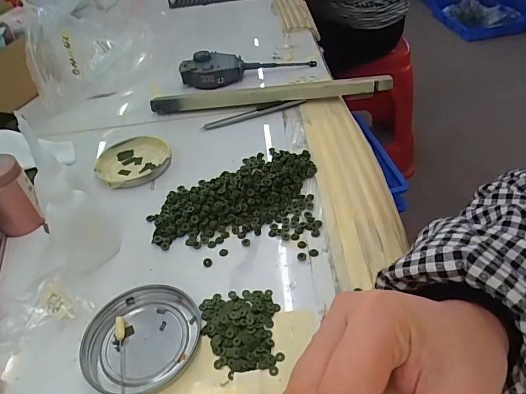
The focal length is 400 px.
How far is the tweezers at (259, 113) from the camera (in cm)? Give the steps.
Edges: (202, 128), (305, 100)
Real size across the view ≈ 13.1 cm
Apparent size = √((305 - 202)² + (128 - 100)²) = 107 px
Distance from the camera = focal length · real size / apparent size = 400 · 13.1 / 107 = 49.0 cm
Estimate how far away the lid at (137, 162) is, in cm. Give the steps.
Edges: (95, 173), (171, 149)
Real size across the view ≈ 8.7 cm
Apparent size = √((171 - 95)² + (173 - 149)²) = 80 px
Distance from the camera = focal length · real size / apparent size = 400 · 8.7 / 80 = 43.5 cm
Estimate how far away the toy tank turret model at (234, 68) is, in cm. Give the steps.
Edges: (178, 67), (315, 66)
Real size across the view ≈ 19.5 cm
Apparent size = √((315 - 178)² + (67 - 66)²) = 137 px
Distance from the camera = focal length · real size / apparent size = 400 · 19.5 / 137 = 56.9 cm
